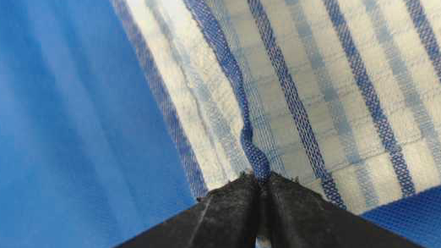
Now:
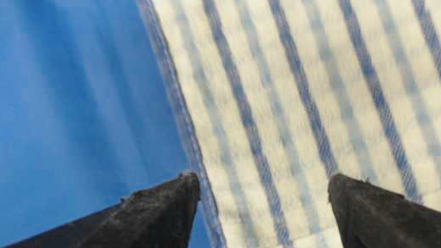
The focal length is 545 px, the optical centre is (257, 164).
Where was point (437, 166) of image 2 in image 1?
[416, 116]
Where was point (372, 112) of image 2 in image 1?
[343, 63]
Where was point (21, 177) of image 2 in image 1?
out of view
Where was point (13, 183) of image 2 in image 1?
out of view
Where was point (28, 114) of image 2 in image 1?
out of view
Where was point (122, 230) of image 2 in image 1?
on the gripper
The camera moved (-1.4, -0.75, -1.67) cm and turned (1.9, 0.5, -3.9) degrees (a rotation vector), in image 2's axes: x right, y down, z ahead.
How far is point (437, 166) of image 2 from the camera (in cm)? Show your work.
In image 1: (416, 116)
Lens distortion: small
Without the rotation = (416, 116) rotated by (-1.9, -0.5, 3.9) degrees = (413, 145)
Shift in x = 413 - 437 = -24 px
Pixels from centre = 413 - 257 = 156 px
Depth = (focal length * move right - pixels from centre * move ahead) / shift = (545 * (-1.4) - 156 * (-1.67)) / (-24) = (-763 - (-260.52)) / (-24) = -502.48 / (-24) = 20.9 cm
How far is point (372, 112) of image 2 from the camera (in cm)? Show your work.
In image 1: (343, 63)
Lens distortion: small
Without the rotation = (343, 63) rotated by (-1.9, -0.5, 3.9) degrees = (344, 88)
Shift in x = 344 - 372 = -28 px
Pixels from centre = 344 - 257 = 87 px
Depth = (focal length * move right - pixels from centre * move ahead) / shift = (545 * (-1.4) - 87 * (-1.67)) / (-28) = (-763 - (-145.29)) / (-28) = -617.71 / (-28) = 22.1 cm
